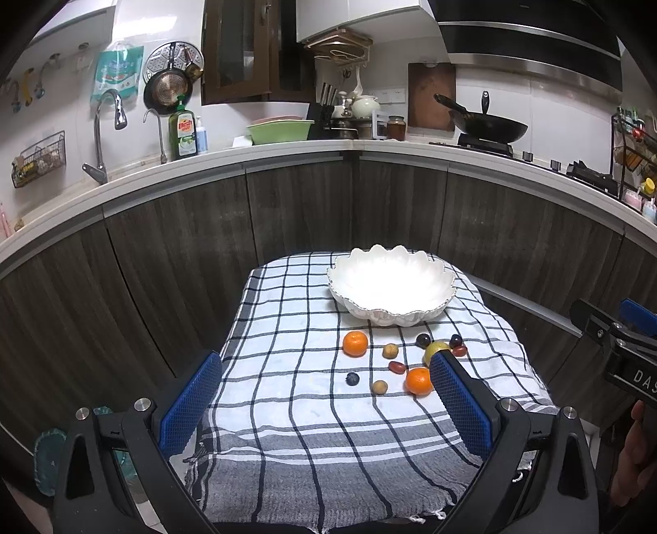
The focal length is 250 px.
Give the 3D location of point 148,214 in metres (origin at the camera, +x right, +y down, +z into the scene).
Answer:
(-0.413, -0.152, 0.476)

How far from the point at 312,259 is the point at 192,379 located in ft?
2.175

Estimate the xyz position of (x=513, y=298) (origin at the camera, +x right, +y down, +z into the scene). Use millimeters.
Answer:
(584, 61, 623)

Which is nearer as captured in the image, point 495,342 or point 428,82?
point 495,342

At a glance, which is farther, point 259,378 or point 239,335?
point 239,335

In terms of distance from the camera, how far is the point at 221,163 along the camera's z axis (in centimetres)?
54.7

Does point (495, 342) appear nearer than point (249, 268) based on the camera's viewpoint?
Yes

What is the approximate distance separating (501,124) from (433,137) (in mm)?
542

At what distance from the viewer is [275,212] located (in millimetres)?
745

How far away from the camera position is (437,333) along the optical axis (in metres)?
0.454

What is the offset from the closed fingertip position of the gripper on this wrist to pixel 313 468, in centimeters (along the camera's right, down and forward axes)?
(-1.4, 20.1, 12.0)

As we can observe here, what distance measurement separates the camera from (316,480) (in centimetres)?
23.5

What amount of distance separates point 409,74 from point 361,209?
34.09 inches

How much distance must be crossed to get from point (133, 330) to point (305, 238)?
0.631 metres

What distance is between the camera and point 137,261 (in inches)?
19.34

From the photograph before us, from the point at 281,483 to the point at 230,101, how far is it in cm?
136.2

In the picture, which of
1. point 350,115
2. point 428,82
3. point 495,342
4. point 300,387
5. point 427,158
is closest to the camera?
point 300,387

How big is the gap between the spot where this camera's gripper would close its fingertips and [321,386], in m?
0.272

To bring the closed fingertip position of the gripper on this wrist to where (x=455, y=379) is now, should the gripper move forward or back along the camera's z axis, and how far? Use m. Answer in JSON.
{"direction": "back", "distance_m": 0.047}

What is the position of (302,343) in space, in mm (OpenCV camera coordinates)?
(-40, 118, 452)

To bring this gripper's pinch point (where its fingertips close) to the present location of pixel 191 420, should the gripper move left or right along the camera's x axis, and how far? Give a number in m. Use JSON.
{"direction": "left", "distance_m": 0.049}

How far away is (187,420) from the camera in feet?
0.233

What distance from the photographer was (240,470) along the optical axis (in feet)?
0.782

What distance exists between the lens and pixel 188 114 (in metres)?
0.748

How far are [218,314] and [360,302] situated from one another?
1.456 ft

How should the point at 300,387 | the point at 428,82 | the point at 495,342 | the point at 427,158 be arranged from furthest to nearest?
1. the point at 428,82
2. the point at 427,158
3. the point at 495,342
4. the point at 300,387

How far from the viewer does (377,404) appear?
332 mm
